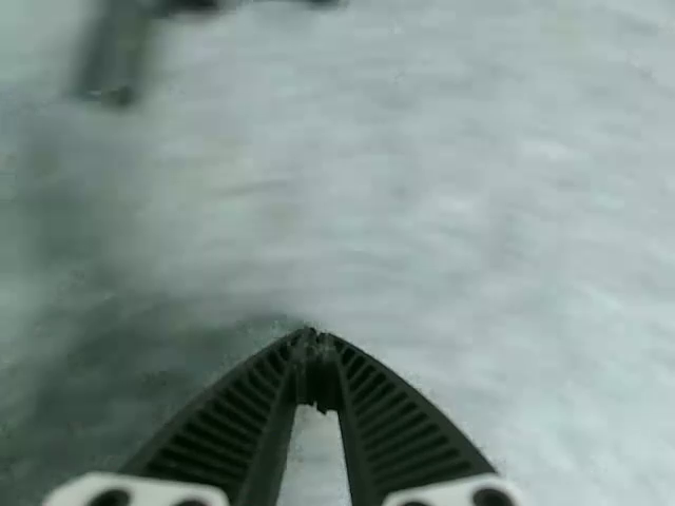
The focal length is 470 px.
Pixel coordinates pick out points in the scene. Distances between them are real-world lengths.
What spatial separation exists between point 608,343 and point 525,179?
0.052 metres

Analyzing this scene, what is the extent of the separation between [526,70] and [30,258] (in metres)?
0.157

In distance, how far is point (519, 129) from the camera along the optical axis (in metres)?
0.144

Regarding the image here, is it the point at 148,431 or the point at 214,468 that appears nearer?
the point at 214,468

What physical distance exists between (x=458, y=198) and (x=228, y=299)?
2.87 inches

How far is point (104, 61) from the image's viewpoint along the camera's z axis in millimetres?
147

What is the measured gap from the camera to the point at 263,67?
0.482 ft

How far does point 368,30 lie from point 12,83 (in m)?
0.111

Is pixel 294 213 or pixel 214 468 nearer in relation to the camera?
pixel 214 468

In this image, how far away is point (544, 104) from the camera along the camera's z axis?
14.5 cm

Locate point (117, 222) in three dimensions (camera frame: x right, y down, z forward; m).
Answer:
(-0.067, -0.009, 0.139)

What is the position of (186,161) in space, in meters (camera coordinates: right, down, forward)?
(-0.048, -0.027, 0.142)

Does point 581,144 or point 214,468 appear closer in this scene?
point 214,468

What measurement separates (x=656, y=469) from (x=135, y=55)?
0.192m

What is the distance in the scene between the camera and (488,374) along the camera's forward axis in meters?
0.132

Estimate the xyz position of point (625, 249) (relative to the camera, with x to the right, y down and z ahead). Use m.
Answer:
(0.080, -0.001, 0.138)

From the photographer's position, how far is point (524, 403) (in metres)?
0.131

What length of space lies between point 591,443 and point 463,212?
0.072m

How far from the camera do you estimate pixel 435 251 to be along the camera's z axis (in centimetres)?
13.8

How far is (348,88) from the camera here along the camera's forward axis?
146mm

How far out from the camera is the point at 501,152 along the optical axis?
0.143m
